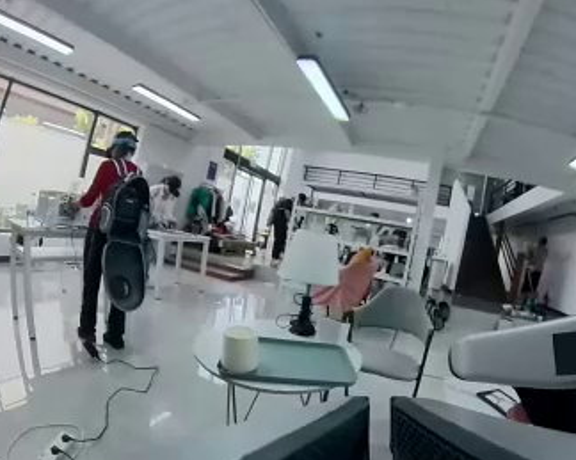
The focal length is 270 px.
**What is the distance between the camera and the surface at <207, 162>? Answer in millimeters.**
Somewhere near 6041 mm.

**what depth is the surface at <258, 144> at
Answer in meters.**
Maybe 5.270 m.

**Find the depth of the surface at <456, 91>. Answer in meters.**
That's 2.442 m.

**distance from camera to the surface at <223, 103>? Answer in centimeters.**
It's roughly 439.4 cm from the lens.

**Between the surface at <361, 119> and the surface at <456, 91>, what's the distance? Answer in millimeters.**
That's roughly 1589 mm.

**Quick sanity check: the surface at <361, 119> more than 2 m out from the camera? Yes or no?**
yes

